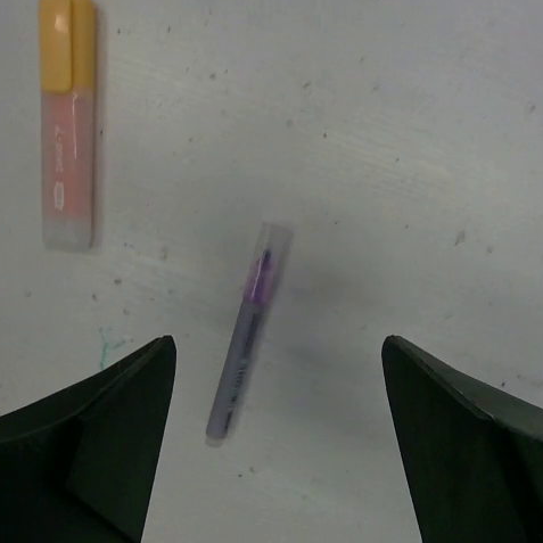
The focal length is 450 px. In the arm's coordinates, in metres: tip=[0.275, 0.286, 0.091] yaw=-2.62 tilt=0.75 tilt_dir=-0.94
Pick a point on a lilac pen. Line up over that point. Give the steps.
Lilac pen: at (274, 240)
Spot straight below the gripper: (294, 292)
Offset right in the image ≈ -0.009 m
Offset up in the image ≈ 0.026 m
Image right, in the arm's axes = (cos(yaw), sin(yaw)) = (cos(-2.62), sin(-2.62)) = (-0.867, -0.498)
Image up, in the arm's axes = (-sin(yaw), cos(yaw)) = (0.498, -0.867)
Move = offset right × image right + offset up × image up = -0.009 × (-0.867, -0.498) + 0.026 × (0.498, -0.867) = (0.021, -0.018) m
Goal = tip + move = (0.275, 0.286) + (0.021, -0.018) = (0.296, 0.268) m
Length of the move = √(0.021² + (-0.018)²) = 0.028 m
Already lined up (within 0.02 m)? 0.028 ≥ 0.02, so no
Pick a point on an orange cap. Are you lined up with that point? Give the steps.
Orange cap: at (66, 18)
Spot straight below the gripper: (294, 292)
Offset right in the image ≈ -0.099 m
Offset up in the image ≈ 0.124 m
Image right, in the arm's axes = (cos(yaw), sin(yaw)) = (cos(-2.62), sin(-2.62)) = (-0.867, -0.498)
Image up, in the arm's axes = (-sin(yaw), cos(yaw)) = (0.498, -0.867)
Move = offset right × image right + offset up × image up = -0.099 × (-0.867, -0.498) + 0.124 × (0.498, -0.867) = (0.148, -0.058) m
Goal = tip + move = (0.275, 0.286) + (0.148, -0.058) = (0.423, 0.228) m
Length of the move = √(0.148² + (-0.058)²) = 0.159 m
Lined up (within 0.02 m)? 0.159 ≥ 0.02, so no
